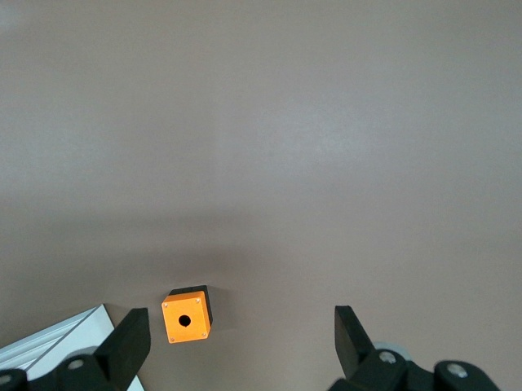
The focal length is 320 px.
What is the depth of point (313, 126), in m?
0.59
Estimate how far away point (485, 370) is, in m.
0.64
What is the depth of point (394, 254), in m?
0.62
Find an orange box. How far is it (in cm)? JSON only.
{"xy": [188, 314], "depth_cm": 56.6}
